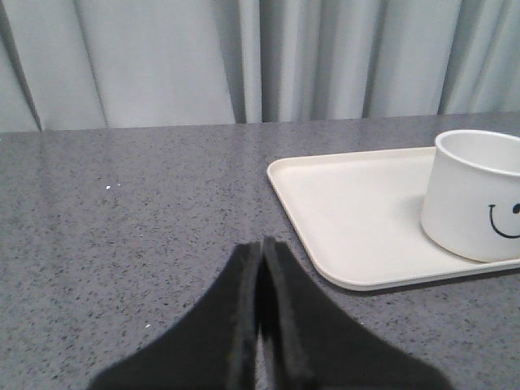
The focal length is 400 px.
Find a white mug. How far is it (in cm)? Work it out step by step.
Position in the image: (470, 215)
Edge pixels: (470, 130), (470, 258)
Apparent size = 258 - 130 = 128 px
Physical size ≈ 11.2 cm
Distance = focal length * physical size / apparent size = 400 * 11.2 / 128 = 35.0 cm
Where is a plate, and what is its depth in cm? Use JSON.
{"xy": [353, 205], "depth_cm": 40.8}
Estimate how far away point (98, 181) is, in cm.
44.1
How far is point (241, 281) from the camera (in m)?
0.089
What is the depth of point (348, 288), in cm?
29.6
